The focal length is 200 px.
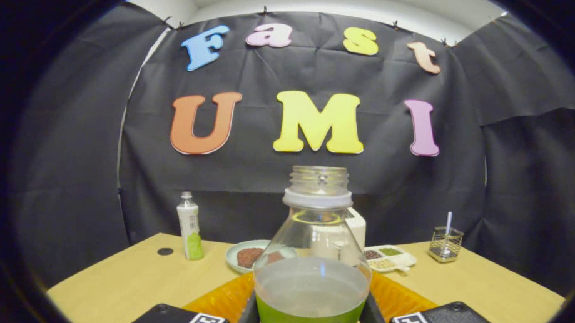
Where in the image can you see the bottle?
[311,285]

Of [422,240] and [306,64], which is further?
[306,64]

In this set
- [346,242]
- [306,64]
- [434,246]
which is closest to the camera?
[346,242]

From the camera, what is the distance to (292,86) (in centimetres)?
79.1

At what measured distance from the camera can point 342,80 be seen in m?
0.792

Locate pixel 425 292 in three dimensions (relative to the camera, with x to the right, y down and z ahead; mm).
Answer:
(283, 304, 252)

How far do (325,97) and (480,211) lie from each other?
1.001 m

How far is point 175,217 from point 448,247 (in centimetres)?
98.8

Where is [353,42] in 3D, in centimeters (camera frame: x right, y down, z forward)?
(30.8, -73.8, 82.8)

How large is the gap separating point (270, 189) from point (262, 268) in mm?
634

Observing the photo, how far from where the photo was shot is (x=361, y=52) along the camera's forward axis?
2.684ft

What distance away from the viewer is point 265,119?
2.514 feet

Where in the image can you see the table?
(124, 285)

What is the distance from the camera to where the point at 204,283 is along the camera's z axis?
13.62 inches

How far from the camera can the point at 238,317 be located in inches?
2.58

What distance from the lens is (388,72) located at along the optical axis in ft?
2.608

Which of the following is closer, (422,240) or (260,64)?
(422,240)

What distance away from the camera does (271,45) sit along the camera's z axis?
0.831 m

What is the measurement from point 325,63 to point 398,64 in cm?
38.6
